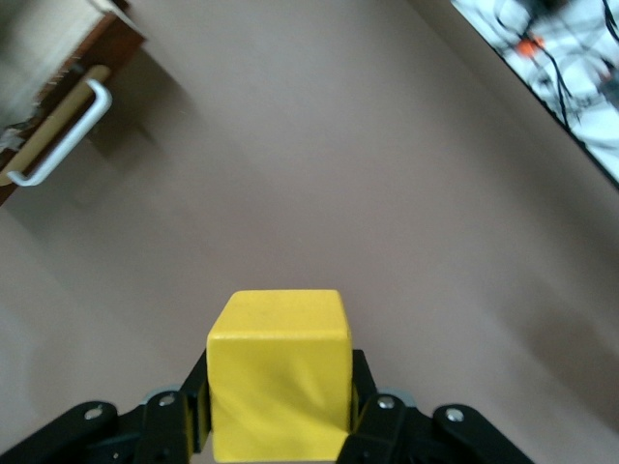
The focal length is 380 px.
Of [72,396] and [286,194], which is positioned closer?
[286,194]

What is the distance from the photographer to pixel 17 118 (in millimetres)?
486

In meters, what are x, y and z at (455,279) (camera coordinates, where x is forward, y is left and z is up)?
(0.597, -0.229, -0.074)

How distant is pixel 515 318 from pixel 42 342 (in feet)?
2.65

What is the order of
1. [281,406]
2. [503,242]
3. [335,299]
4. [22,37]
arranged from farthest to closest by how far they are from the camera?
[503,242] → [22,37] → [335,299] → [281,406]

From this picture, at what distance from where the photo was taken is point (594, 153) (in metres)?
0.47

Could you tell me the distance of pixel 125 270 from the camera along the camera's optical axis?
0.63 metres

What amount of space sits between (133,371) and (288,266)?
33.4 centimetres

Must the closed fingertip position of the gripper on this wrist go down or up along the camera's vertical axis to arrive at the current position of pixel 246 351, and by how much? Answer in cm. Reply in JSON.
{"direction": "up", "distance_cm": 2.0}

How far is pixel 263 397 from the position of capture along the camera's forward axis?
12.6cm

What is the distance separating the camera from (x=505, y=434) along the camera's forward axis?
0.62 metres

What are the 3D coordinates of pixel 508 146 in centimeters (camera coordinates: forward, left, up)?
(57.0, -30.1, 13.4)

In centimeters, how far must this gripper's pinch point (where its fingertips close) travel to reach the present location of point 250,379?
4.1

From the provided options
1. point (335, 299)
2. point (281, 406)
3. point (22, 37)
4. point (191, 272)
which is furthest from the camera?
point (191, 272)

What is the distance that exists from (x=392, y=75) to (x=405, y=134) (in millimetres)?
92

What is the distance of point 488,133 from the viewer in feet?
1.87

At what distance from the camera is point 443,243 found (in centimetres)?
59.2

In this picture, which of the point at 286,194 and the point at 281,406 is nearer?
the point at 281,406

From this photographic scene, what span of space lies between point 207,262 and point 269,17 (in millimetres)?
400

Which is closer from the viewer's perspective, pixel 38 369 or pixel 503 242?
pixel 503 242

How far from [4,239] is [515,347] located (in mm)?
879

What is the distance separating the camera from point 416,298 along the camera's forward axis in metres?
0.60

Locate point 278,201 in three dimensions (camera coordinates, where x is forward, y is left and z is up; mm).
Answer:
(603, 55, 51)

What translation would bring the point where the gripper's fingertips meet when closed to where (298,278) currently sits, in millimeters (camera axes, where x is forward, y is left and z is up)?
(450, 11, -15)

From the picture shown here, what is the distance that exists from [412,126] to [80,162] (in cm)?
54.4

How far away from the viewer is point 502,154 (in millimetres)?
572

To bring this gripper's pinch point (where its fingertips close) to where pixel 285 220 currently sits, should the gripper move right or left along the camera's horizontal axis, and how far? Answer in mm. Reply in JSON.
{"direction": "left", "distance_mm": 31}
